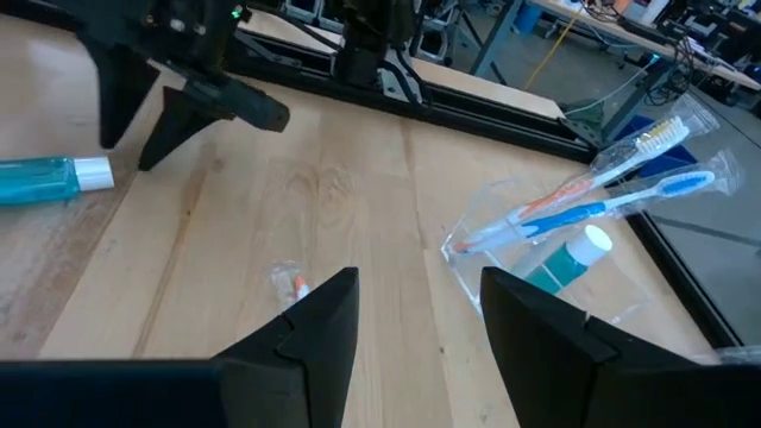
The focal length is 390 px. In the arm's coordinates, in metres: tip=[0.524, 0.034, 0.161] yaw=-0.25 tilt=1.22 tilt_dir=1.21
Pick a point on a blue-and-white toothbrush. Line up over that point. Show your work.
Blue-and-white toothbrush: at (683, 183)
Going straight down, the gripper lands: below the picture
Gap right in the picture ≈ 0.202 m
Gap up in the picture ≈ 0.138 m
Picture right, in the arm's axes = (cos(yaw), sin(yaw)) = (cos(-0.25), sin(-0.25)) = (0.969, -0.247)
Picture up, in the arm's axes = (-sin(yaw), cos(yaw)) = (0.247, 0.969)
Move = gap right × picture right + gap up × picture up = 0.202 × (0.969, -0.247) + 0.138 × (0.247, 0.969) = (0.230, 0.084) m
Target = tip + move = (0.524, 0.034) + (0.230, 0.084) = (0.754, 0.118) m
Length of the move = √(0.230² + 0.084²) = 0.245 m
Lined up before moving (within 0.02 m)? 0.245 ≥ 0.02, so no
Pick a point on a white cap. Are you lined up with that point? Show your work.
White cap: at (90, 167)
Going straight down, the gripper lands: below the picture
Gap right in the picture ≈ -0.185 m
Gap up in the picture ≈ 0.150 m
Picture right, in the arm's axes = (cos(yaw), sin(yaw)) = (cos(-0.25), sin(-0.25)) = (0.969, -0.247)
Picture up, in the arm's axes = (-sin(yaw), cos(yaw)) = (0.247, 0.969)
Move = gap right × picture right + gap up × picture up = -0.185 × (0.969, -0.247) + 0.150 × (0.247, 0.969) = (-0.142, 0.191) m
Target = tip + move = (0.524, 0.034) + (-0.142, 0.191) = (0.382, 0.225) m
Length of the move = √((-0.142)² + 0.191²) = 0.238 m
Lined up (within 0.02 m)? 0.238 ≥ 0.02, so no
